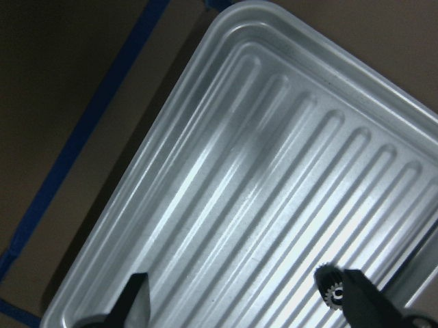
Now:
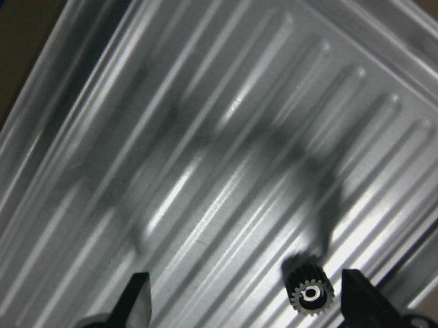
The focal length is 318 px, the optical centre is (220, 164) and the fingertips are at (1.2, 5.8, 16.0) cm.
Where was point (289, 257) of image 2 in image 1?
[320, 266]
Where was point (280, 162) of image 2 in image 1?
[312, 199]
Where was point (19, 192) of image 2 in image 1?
[120, 230]
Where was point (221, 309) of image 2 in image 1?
[270, 309]
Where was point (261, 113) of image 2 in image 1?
[296, 163]
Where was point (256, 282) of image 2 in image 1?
[296, 287]
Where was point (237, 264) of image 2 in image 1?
[281, 274]
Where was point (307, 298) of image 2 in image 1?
[336, 297]
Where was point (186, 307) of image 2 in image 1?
[243, 310]
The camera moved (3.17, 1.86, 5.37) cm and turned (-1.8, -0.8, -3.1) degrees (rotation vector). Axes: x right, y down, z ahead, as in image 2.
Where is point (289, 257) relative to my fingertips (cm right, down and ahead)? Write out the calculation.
Same point in image 1: (320, 266)
Lens distortion: small
With the camera's turn undone = (320, 266) rotated by (1.8, 0.8, 3.1) degrees = (319, 261)
Parallax in x = 319 − 289 = 30 px
Pixels from centre = 319 − 220 = 99 px
Depth = (focal length × move right − pixels from centre × move ahead) ÷ parallax = (318 × 3.17 − 99 × 5.37) ÷ 30 = (1008.06 − 531.63) ÷ 30 = 476.43 ÷ 30 = 15.9 cm
Right of the camera = (x − centre x) × depth ÷ focal length = (289 − 220) × 15.9 ÷ 318 = 3.5 cm
Down from the camera = (y − centre y) × depth ÷ focal length = (257 − 164) × 15.9 ÷ 318 = 4.7 cm
Offset = (right, down, depth) − fingertips = (3.5, 4.7, 15.9) − (1.2, 5.8, 16.0) = (2.3, -1.1, -0.1) cm
Is that point where the fingertips would close? maybe
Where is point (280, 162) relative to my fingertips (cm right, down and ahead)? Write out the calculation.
Same point in image 1: (312, 199)
Lens distortion: small
With the camera's turn undone = (312, 199) rotated by (1.8, 0.8, 3.1) degrees = (315, 194)
Parallax in x = 315 − 280 = 35 px
Pixels from centre = 315 − 220 = 95 px
Depth = (focal length × move right − pixels from centre × move ahead) ÷ parallax = (318 × 3.17 − 95 × 5.37) ÷ 35 = (1008.06 − 510.15) ÷ 35 = 497.91 ÷ 35 = 14.2 cm
Right of the camera = (x − centre x) × depth ÷ focal length = (280 − 220) × 14.2 ÷ 318 = 2.7 cm
Down from the camera = (y − centre y) × depth ÷ focal length = (162 − 164) × 14.2 ÷ 318 = -0.1 cm
Offset = (right, down, depth) − fingertips = (2.7, -0.1, 14.2) − (1.2, 5.8, 16.0) = (1.5, -5.9, -1.8) cm
Is that point where the fingertips would close? no
